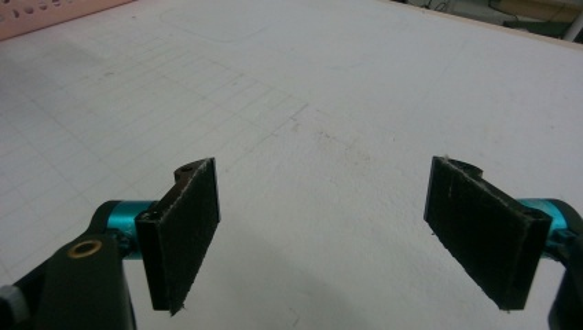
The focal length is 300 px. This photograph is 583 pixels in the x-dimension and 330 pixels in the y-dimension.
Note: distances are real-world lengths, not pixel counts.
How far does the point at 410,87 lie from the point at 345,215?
0.158 meters

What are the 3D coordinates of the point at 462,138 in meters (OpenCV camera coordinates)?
(0.130, -0.020, 0.225)

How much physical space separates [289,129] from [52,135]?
0.183 m

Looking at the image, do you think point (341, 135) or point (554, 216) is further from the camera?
point (341, 135)

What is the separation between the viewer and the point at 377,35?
0.348 meters

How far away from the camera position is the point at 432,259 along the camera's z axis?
160mm

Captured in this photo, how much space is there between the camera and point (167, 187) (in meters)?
0.193

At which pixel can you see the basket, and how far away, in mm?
[48,15], 362 mm

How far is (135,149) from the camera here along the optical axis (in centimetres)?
21.8

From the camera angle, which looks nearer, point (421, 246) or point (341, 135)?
point (421, 246)

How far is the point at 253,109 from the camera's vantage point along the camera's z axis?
0.250 meters

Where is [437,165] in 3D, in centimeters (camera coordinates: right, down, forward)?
(4.7, 0.0, 9.5)

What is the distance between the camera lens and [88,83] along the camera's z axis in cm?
27.9

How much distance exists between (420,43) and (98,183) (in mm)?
338

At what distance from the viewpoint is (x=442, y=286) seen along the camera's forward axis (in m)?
0.150

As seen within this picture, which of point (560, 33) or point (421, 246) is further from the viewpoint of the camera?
point (560, 33)

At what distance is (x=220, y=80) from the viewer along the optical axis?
28.1 centimetres

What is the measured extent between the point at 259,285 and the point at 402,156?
0.132 metres
